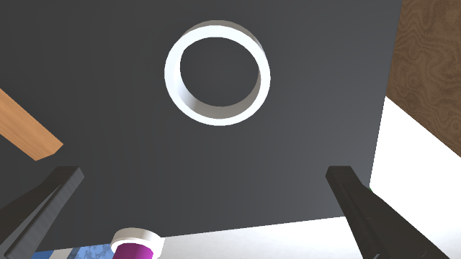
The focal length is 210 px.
fingertips to the roll of tape @ (x=200, y=107) under 9.1 cm?
No.
Would you say the block @ (x=25, y=130) is left or right of the gripper?
Left.
In a straight line, how far is the point at (x=114, y=196) from the fingertips?
Approx. 29.7 cm.
Is the point at (x=199, y=12) found on the right side of the jaws from the camera's view?
No.
Along the approach direction, how far must the gripper still advance to reach the block @ (x=25, y=130)?
Approx. 12.5 cm.
If the hand keeps moving straight where it points, how far until the fingertips are level with the point at (x=334, y=3)?
Approx. 13.0 cm.
hand lined up w/ the point at (x=334, y=3) to within 5 cm?
No.
The point at (x=199, y=12) — depth?
Approx. 17.8 cm.
